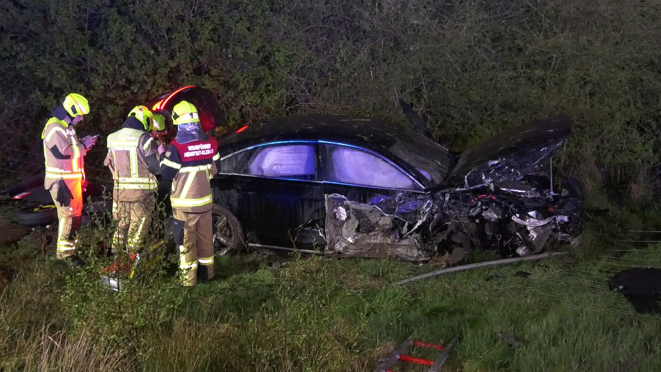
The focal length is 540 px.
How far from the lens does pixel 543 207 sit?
5.18 metres

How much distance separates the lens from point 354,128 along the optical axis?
5.75 m

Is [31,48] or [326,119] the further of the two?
[31,48]

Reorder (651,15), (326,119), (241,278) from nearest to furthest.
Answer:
(241,278)
(326,119)
(651,15)

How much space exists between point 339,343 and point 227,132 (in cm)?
405

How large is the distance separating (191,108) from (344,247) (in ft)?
6.73

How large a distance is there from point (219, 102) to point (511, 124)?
4.24 meters

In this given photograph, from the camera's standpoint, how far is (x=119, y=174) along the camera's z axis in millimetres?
5363

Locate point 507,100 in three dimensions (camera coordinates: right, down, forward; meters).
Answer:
(2.49, -1.20, 7.54)

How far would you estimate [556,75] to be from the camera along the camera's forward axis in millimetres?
7324

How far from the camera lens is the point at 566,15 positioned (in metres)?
7.30

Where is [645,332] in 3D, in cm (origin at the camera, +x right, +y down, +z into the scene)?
(222, 103, 378)

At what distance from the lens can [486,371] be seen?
11.4 feet

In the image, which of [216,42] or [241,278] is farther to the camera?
[216,42]

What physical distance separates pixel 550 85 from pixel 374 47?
8.40 feet

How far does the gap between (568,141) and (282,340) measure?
5.78 meters

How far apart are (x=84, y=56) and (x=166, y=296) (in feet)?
16.5

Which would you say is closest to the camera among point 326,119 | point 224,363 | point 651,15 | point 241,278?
point 224,363

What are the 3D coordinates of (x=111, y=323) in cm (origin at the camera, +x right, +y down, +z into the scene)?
(-142, 89, 346)

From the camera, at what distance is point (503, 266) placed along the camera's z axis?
5250 millimetres

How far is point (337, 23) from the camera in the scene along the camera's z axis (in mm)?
8258

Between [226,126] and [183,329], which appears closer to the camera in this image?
[183,329]

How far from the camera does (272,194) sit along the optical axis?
5.58 metres
